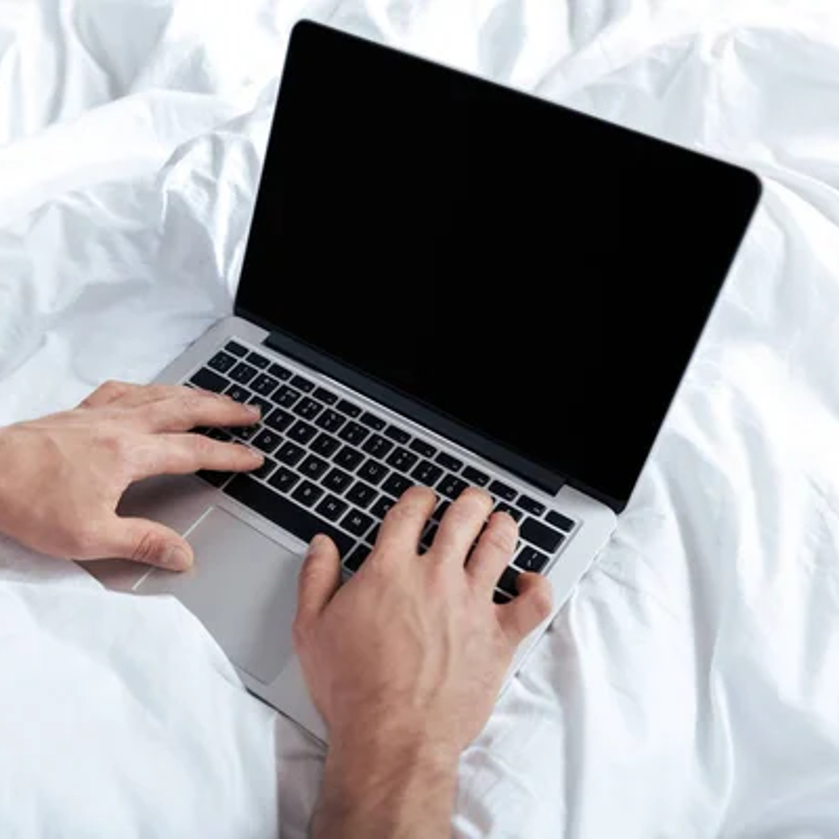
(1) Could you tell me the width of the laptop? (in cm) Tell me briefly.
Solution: Probably around 29.5 centimetres.
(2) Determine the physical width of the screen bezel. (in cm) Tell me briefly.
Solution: I'd say 28.8 centimetres.
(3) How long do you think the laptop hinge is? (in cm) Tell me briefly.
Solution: Estimated 20.9 centimetres.
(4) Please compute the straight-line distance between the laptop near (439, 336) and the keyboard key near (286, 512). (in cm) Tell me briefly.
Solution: Best guess: 14.5 centimetres.
